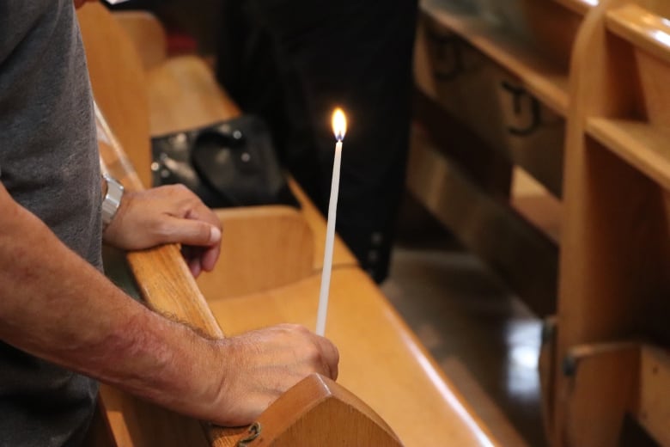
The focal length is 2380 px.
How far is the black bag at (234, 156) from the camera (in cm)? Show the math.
Opposite edges: (151, 172), (283, 170)
True span ≈ 20.1 cm
Span in the image = √((283 - 151)² + (172 - 170)²) = 132 px
Depth = focal length × true span / span in the image = 2380 × 20.1 / 132 = 362.4 cm
